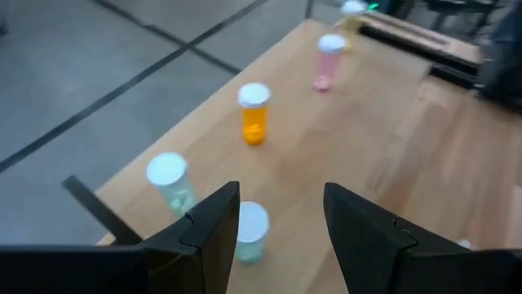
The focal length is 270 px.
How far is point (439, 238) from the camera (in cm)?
6.4
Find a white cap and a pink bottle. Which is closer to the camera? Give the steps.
White cap: at (254, 92), depth ≈ 23.0 cm
Pink bottle: at (332, 42), depth ≈ 27.9 cm
Compare the depths: 23.0 < 27.9
Closer to the camera: white cap
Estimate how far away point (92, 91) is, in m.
1.73
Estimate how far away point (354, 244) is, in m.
0.08
